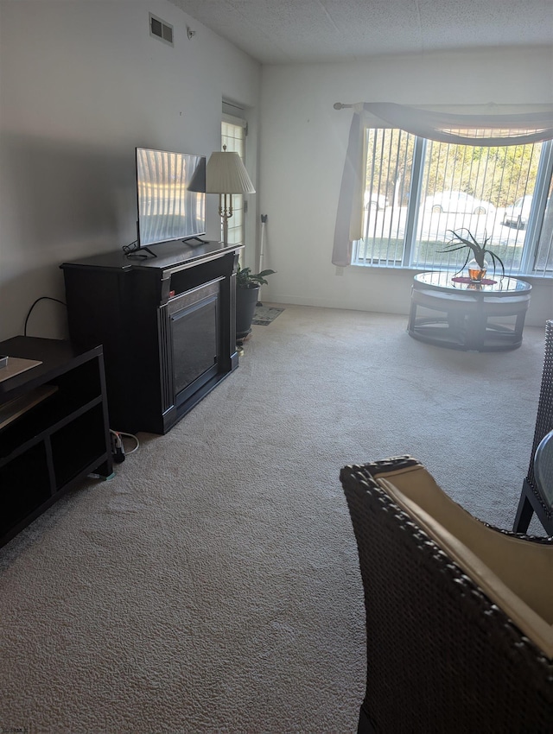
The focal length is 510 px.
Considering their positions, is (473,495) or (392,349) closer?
(473,495)

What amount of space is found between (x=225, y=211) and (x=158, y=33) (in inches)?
47.6

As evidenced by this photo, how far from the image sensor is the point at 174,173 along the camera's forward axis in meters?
2.92

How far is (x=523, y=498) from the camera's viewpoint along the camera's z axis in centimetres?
190

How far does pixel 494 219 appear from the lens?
195 inches

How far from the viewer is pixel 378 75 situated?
480 centimetres

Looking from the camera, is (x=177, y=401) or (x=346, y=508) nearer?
(x=346, y=508)

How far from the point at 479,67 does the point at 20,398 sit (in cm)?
470

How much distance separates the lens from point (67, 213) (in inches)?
101

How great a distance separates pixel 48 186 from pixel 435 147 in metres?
3.81

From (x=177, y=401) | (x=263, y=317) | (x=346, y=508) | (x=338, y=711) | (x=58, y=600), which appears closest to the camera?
(x=338, y=711)

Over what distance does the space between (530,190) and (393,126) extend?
142 cm

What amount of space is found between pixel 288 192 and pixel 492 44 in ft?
7.20

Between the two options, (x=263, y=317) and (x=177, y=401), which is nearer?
(x=177, y=401)

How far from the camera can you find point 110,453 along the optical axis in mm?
2285

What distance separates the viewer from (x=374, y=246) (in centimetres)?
534

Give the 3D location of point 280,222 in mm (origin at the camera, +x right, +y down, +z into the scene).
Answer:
(42, -1551, 5465)

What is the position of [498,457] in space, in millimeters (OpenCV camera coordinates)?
(1128, 459, 2594)

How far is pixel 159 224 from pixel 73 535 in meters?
1.71

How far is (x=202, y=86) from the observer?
387cm

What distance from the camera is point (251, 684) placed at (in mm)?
1393

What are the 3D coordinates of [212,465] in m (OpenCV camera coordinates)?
(-0.31, 0.47, 2.45)

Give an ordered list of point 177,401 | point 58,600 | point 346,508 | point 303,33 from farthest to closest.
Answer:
1. point 303,33
2. point 177,401
3. point 346,508
4. point 58,600
